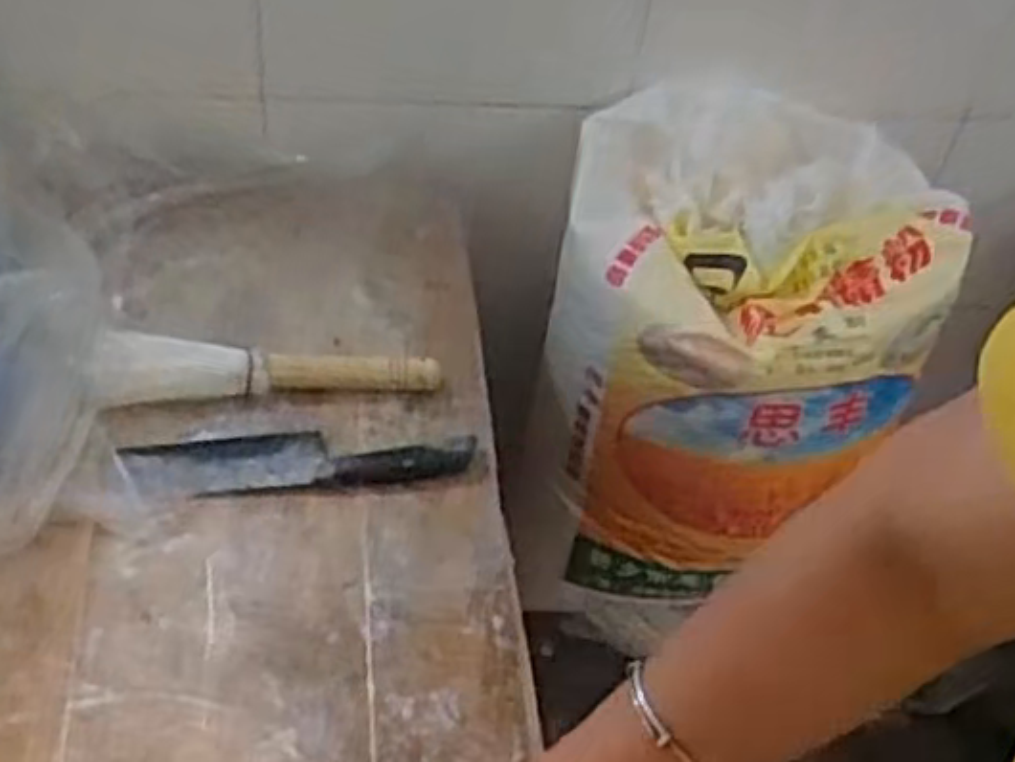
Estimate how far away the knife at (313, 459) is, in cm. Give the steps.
Edges: (117, 470), (476, 450)
Actual size parallel to the image plane ≈ 25.8 cm
Apparent size = √((476 - 117)² + (470 - 450)²) = 360 px
Focal length ≈ 1210 px
Distance from the camera = focal length × actual size / apparent size = 1210 × 25.8 / 360 = 86.7 cm
